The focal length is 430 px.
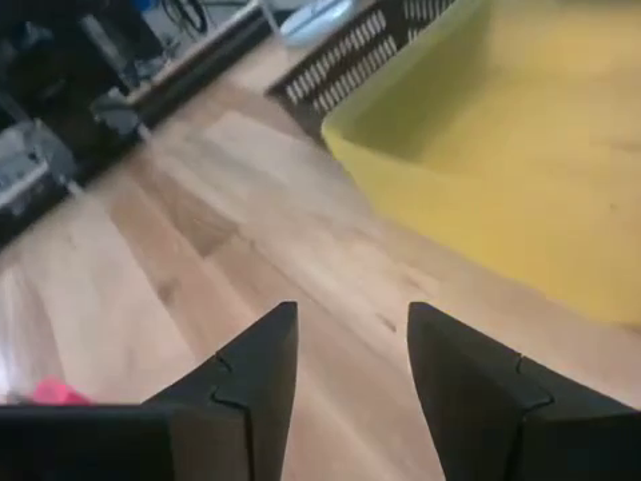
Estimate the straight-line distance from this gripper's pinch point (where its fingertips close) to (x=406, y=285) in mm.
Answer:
142

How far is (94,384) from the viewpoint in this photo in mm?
296

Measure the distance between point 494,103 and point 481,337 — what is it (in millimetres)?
271

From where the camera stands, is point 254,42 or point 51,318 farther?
point 254,42

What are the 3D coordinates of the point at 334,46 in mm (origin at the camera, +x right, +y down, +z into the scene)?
(12, -169, 379)

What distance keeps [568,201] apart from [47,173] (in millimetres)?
570

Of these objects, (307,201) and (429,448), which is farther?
(307,201)

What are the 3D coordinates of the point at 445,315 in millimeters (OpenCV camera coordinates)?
(28, 17, 97)

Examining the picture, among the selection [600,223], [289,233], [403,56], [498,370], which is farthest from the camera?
[289,233]

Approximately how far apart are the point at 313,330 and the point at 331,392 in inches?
1.59

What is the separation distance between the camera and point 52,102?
1.559ft

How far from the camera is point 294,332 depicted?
9.1 cm

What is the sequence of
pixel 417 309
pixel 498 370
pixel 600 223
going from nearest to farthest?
pixel 498 370 → pixel 417 309 → pixel 600 223

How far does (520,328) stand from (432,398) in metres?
0.134

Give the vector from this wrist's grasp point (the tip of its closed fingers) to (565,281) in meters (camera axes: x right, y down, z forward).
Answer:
(0.096, -0.002, 0.077)

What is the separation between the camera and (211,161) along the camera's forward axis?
1.429 ft

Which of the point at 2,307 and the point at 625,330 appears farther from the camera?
the point at 2,307

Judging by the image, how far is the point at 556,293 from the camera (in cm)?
20.1

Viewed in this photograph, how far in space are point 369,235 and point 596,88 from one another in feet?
0.571

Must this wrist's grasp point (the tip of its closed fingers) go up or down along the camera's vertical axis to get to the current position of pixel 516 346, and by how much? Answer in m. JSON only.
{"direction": "down", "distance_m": 0.029}

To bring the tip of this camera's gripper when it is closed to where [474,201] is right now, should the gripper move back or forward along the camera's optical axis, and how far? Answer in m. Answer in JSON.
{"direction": "forward", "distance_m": 0.073}

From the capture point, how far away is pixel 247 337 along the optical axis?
0.083 metres

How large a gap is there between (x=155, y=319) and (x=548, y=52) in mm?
349

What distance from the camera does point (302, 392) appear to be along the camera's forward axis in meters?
0.228

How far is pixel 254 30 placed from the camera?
59.4cm

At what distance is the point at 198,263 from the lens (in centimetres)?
33.6

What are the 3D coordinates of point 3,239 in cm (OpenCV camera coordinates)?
(-37.6, -0.1, 50.5)
